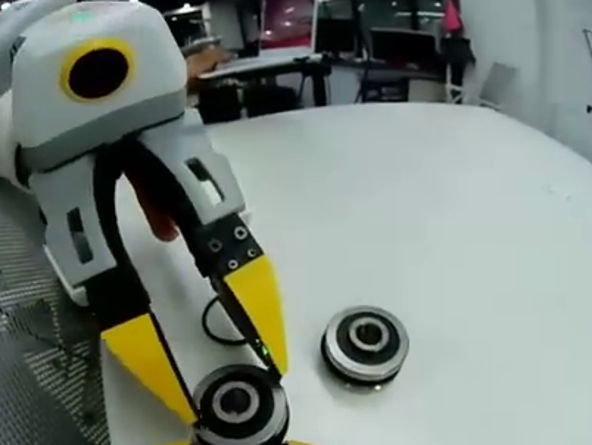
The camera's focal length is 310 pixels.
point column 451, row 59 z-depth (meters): 1.97
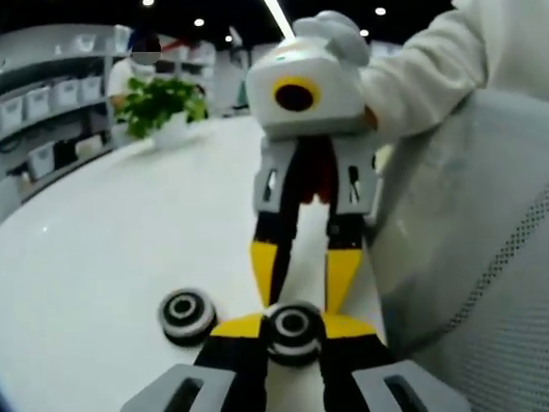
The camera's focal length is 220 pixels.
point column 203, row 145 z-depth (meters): 0.71
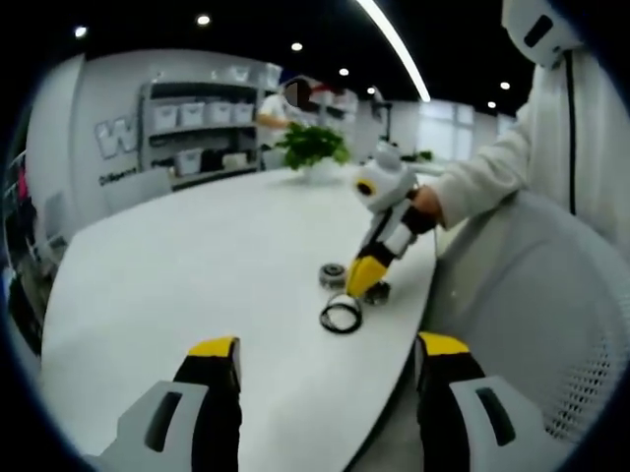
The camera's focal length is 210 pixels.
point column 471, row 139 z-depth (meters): 3.32
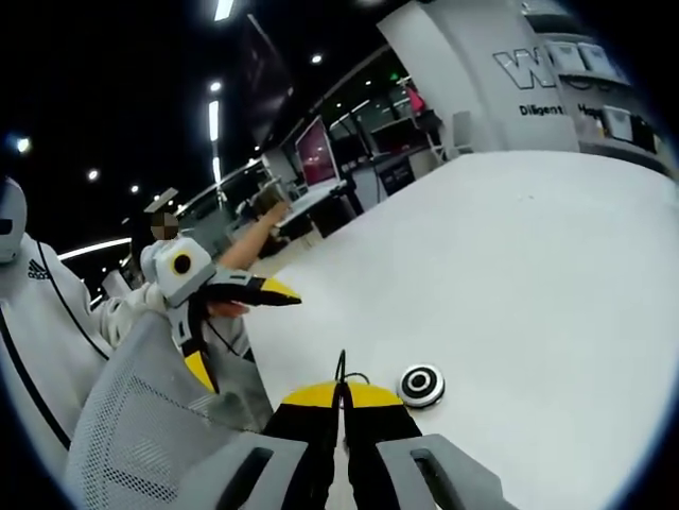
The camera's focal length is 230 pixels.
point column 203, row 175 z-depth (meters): 3.65
